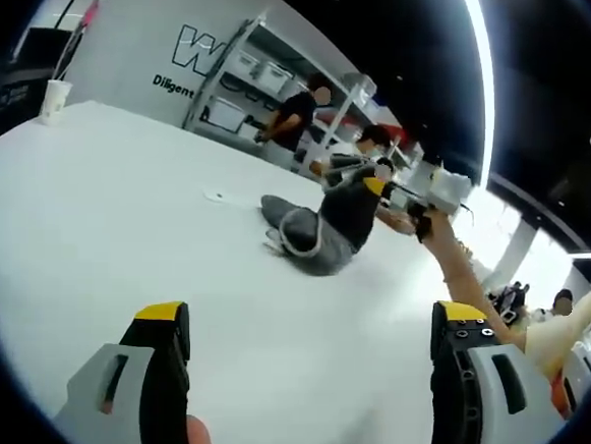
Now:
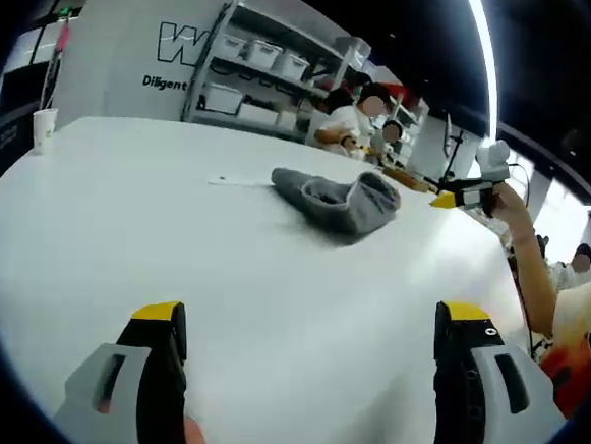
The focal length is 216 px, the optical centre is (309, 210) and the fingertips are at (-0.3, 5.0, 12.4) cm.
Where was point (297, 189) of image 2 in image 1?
[282, 216]
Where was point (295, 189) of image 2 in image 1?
[280, 216]
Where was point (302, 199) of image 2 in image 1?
[285, 225]
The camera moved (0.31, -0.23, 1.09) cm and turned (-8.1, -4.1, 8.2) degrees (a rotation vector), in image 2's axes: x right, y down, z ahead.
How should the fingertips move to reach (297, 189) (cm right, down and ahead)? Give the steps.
Match in image 1: (282, 216)
Lens distortion: small
Without the rotation = (282, 216) rotated by (8.1, 4.1, -8.2) degrees = (296, 188)
Disparity in x = 296 - 297 = -1 px, too small to triangulate
Estimated depth ≈ 33.8 cm
Right of the camera = (x - centre x) · depth / focal length = (297 - 309) · 33.8 / 216 = -1.9 cm
Down from the camera = (y - centre y) · depth / focal length = (189 - 210) · 33.8 / 216 = -3.3 cm
From the fingertips = (right, down, depth) - fingertips = (-1.9, -3.3, 33.8) - (-0.3, 5.0, 12.4) = (-1.6, -8.3, 21.4) cm
Is that point where the fingertips would close? no
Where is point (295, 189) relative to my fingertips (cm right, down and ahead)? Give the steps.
Match in image 1: (280, 216)
Lens distortion: small
Without the rotation = (280, 216) rotated by (8.1, 4.1, -8.2) degrees = (294, 188)
Disparity in x = 294 - 295 = -1 px, too small to triangulate
Estimated depth ≈ 34.0 cm
Right of the camera = (x - centre x) · depth / focal length = (295 - 309) · 34.0 / 216 = -2.2 cm
Down from the camera = (y - centre y) · depth / focal length = (189 - 210) · 34.0 / 216 = -3.3 cm
From the fingertips = (right, down, depth) - fingertips = (-2.2, -3.3, 34.0) - (-0.3, 5.0, 12.4) = (-1.9, -8.3, 21.6) cm
Is that point where the fingertips would close? no
